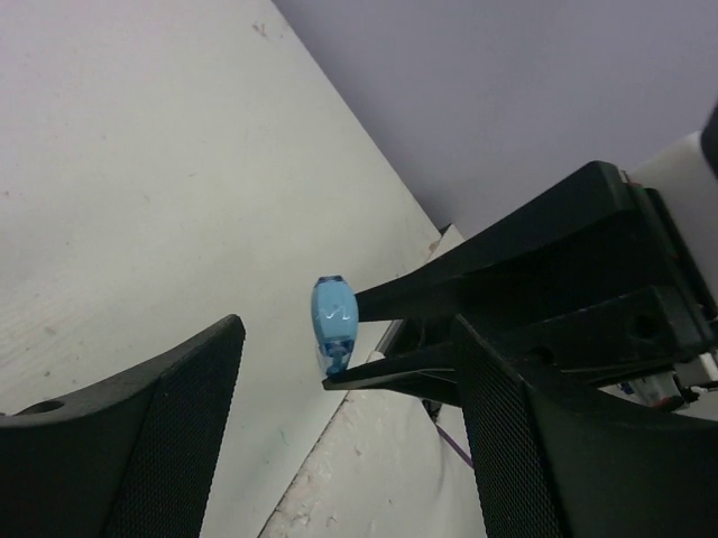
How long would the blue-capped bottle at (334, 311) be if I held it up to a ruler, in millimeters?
36 millimeters

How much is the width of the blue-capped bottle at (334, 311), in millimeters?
16 millimeters

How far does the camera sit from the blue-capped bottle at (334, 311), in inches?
6 inches

